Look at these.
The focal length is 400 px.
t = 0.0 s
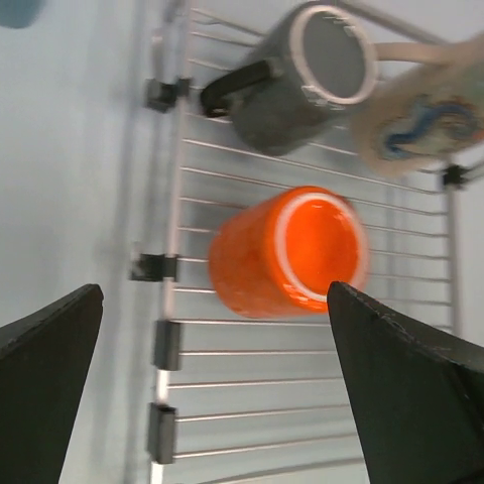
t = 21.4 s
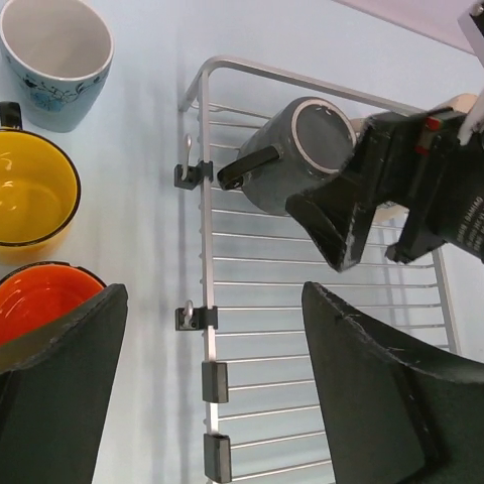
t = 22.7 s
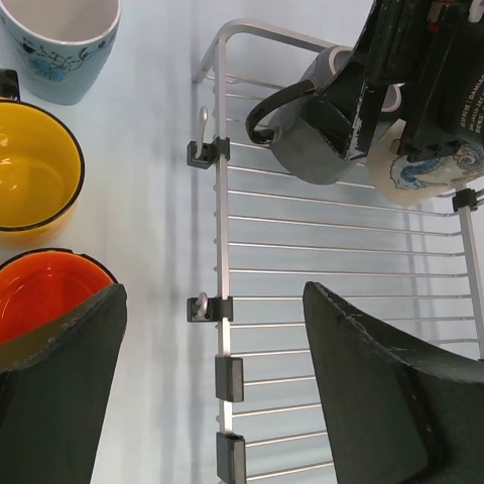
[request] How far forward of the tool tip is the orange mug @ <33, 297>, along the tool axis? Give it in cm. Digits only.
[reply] 8.1
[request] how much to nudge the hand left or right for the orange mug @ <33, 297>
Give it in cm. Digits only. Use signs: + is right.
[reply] -14.1
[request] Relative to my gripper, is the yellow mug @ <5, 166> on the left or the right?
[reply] left
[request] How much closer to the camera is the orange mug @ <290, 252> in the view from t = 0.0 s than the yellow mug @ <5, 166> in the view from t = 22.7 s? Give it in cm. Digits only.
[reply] 7.3
